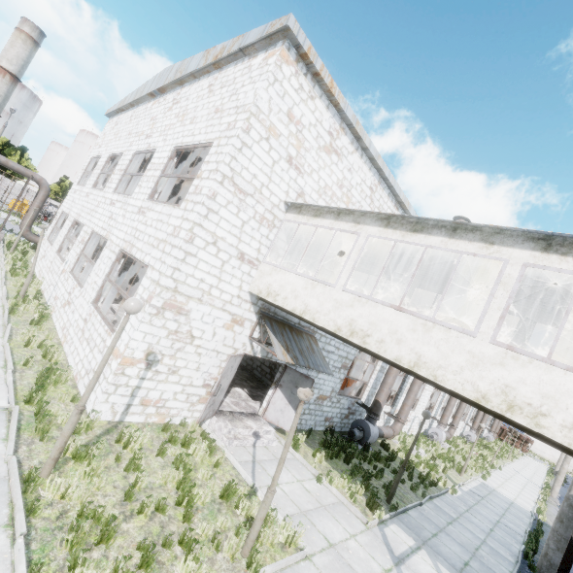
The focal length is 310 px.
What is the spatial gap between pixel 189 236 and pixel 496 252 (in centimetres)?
677

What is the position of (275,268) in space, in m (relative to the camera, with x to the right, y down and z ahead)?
(-0.33, -0.54, 9.27)

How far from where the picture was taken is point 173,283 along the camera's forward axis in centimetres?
804

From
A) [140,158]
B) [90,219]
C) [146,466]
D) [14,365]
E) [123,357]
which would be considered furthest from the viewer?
[140,158]

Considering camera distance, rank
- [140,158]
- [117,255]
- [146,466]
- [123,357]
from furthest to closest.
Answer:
[140,158] → [117,255] → [123,357] → [146,466]

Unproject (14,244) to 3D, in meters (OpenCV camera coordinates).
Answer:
(-17.45, -2.72, 19.99)

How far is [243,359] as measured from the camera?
18.3 meters

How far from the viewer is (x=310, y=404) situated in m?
13.7

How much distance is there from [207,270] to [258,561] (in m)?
6.34

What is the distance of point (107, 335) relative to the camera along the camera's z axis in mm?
8714

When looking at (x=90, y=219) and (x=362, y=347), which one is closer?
(x=362, y=347)

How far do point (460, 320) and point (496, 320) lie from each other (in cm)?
2190

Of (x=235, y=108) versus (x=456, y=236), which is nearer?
(x=456, y=236)

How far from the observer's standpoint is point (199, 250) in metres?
8.27

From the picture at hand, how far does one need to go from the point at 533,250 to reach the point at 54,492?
357 inches

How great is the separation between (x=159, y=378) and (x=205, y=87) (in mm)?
9900

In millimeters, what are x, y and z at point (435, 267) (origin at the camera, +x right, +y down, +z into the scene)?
(4622, -591, 9608)

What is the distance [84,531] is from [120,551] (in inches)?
27.5

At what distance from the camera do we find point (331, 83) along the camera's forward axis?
937 centimetres

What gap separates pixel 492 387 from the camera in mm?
5000

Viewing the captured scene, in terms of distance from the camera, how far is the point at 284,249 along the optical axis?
33.6ft

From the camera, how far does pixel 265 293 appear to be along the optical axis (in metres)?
9.15
